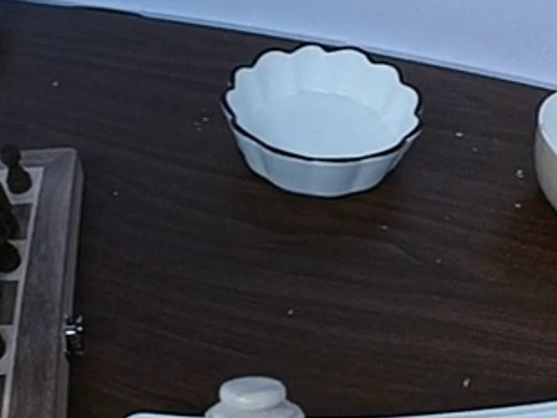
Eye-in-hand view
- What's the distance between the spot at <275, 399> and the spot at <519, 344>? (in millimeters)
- 289 millimeters
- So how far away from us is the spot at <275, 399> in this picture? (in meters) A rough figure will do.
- 0.09 meters
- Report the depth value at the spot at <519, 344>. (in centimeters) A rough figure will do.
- 34 centimeters
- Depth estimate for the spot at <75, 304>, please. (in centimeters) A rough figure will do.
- 34 centimeters
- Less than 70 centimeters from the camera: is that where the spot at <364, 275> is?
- Yep
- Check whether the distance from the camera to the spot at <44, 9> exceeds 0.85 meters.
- Nope
